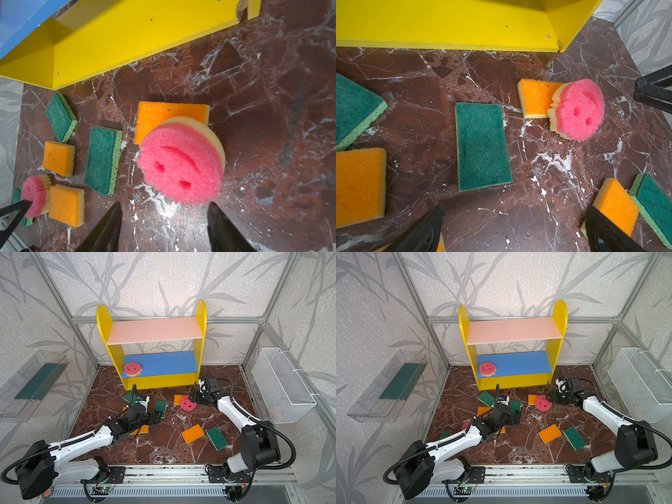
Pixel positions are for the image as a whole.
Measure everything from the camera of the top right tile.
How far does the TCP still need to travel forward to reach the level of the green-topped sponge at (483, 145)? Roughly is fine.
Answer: 119 mm.
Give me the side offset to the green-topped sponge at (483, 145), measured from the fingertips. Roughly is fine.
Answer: Left 40 mm.
